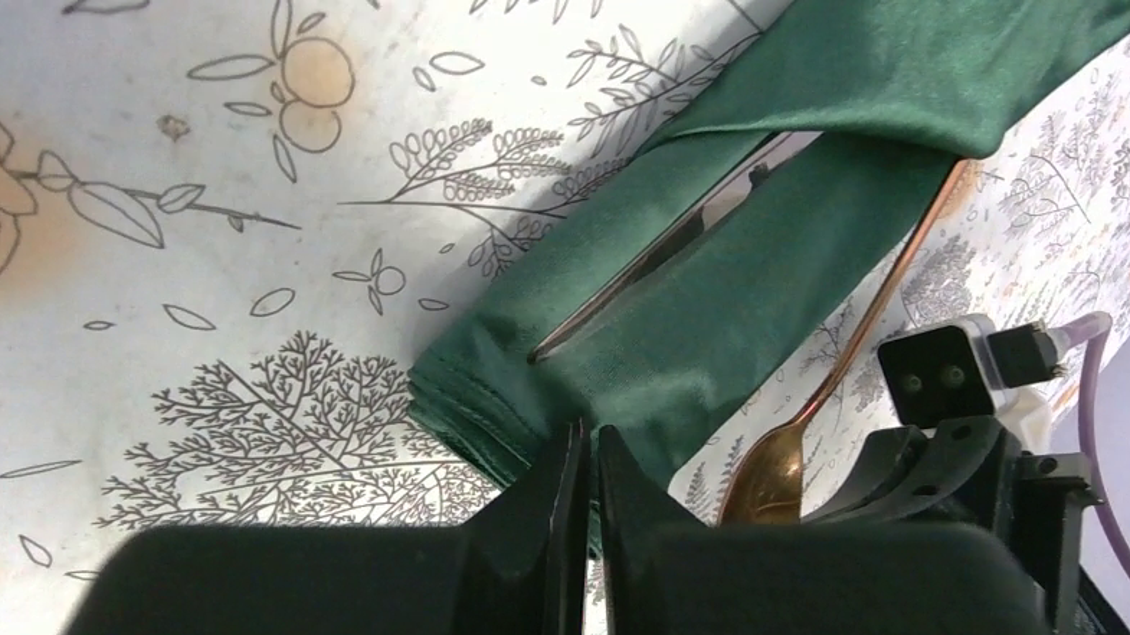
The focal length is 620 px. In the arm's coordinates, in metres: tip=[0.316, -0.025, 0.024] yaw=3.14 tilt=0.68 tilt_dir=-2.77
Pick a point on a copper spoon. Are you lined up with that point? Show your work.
Copper spoon: pixel (767, 478)
Spot straight below the gripper: (556, 398)
Gap right in the image ≈ 0.043 m
Gap up in the image ≈ -0.025 m
Image right, in the arm's axes = (cos(yaw), sin(yaw)) = (cos(3.14), sin(3.14)) = (-1.000, 0.002)
Image up, in the arm's axes = (-sin(yaw), cos(yaw)) = (-0.002, -1.000)
Move = gap right · image right + gap up · image up = 0.043 · (-1.000, 0.002) + (-0.025) · (-0.002, -1.000) = (-0.043, 0.025) m
Target = tip + move = (0.316, -0.025) + (-0.043, 0.025) = (0.273, 0.000) m
Length of the move = √((-0.043)² + 0.025²) = 0.050 m
Lined up (within 0.02 m)? 0.050 ≥ 0.02, so no
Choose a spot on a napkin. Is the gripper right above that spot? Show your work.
Napkin: pixel (911, 78)
Spot straight below the gripper: (556, 398)
Gap right in the image ≈ 0.096 m
Gap up in the image ≈ 0.068 m
Image right, in the arm's axes = (cos(yaw), sin(yaw)) = (cos(3.14), sin(3.14)) = (-1.000, 0.002)
Image up, in the arm's axes = (-sin(yaw), cos(yaw)) = (-0.002, -1.000)
Move = gap right · image right + gap up · image up = 0.096 · (-1.000, 0.002) + 0.068 · (-0.002, -1.000) = (-0.096, -0.068) m
Target = tip + move = (0.316, -0.025) + (-0.096, -0.068) = (0.220, -0.093) m
Length of the move = √((-0.096)² + (-0.068)²) = 0.118 m
Lined up (within 0.02 m)? 0.118 ≥ 0.02, so no
